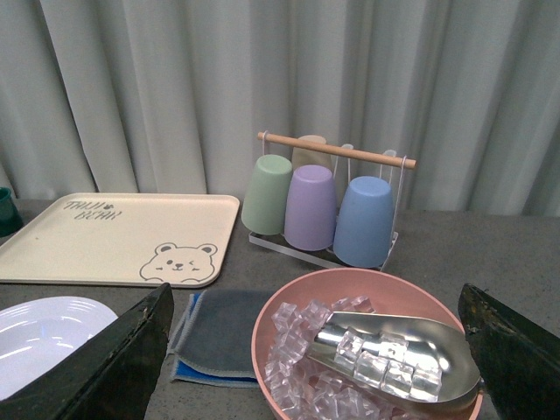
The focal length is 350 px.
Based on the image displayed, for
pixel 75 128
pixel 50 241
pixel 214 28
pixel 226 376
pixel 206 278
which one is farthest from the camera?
pixel 75 128

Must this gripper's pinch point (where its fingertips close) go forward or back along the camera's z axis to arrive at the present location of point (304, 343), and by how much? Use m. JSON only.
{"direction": "forward", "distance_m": 0.237}

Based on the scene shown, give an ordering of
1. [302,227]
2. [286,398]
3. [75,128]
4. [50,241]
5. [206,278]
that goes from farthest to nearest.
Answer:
[75,128] → [50,241] → [206,278] → [302,227] → [286,398]

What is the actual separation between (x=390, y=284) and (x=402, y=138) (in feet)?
1.146

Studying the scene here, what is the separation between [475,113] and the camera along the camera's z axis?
60.9 cm

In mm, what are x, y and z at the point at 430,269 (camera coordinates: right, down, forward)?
(236, 87, 545)

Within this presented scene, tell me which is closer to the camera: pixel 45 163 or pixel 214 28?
pixel 214 28

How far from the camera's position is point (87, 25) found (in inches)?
22.08

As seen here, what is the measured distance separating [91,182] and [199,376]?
20.83 inches

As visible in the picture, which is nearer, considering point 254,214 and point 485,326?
point 485,326

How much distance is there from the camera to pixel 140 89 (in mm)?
601

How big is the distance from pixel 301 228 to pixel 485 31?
436 millimetres

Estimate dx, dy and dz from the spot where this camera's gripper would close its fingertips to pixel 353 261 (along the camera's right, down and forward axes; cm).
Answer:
(9.1, 4.1, 37.0)

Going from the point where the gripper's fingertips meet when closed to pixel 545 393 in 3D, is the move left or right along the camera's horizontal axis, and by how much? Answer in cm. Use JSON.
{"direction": "right", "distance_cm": 4.7}

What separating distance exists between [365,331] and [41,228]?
0.624 metres

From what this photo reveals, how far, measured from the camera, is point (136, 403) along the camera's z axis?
3.13 inches

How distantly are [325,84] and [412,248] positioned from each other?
0.321 meters

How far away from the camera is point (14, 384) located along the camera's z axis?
38.2 centimetres

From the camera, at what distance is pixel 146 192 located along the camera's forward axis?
75.1 centimetres

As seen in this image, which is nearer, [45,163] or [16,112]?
[16,112]

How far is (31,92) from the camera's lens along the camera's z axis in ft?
2.026

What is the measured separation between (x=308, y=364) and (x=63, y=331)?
0.309 meters

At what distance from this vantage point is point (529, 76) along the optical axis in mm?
592

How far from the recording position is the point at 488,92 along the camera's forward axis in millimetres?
585

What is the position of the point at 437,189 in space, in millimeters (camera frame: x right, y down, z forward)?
(320, -51, 709)

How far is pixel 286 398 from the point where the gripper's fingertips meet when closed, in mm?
245

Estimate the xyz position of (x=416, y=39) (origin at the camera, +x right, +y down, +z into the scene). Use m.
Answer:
(0.216, -0.279, 0.551)
